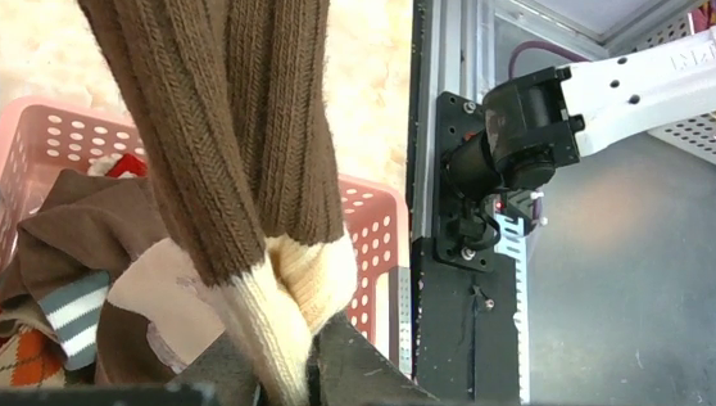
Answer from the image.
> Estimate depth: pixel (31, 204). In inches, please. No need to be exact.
I'd estimate 15 inches.
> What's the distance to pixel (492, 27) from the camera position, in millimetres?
About 726 millimetres.
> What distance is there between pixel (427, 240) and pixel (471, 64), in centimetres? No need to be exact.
The distance is about 25 centimetres.
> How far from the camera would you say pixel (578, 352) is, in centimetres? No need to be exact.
The depth is 60 centimetres.
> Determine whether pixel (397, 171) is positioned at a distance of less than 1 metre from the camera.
Yes
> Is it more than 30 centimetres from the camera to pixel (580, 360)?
Yes
